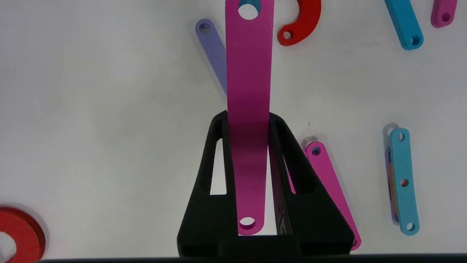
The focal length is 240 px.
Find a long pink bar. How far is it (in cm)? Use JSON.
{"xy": [249, 33], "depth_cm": 10.3}
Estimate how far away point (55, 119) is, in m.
0.214
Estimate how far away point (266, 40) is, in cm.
10.4
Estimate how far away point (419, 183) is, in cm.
25.7
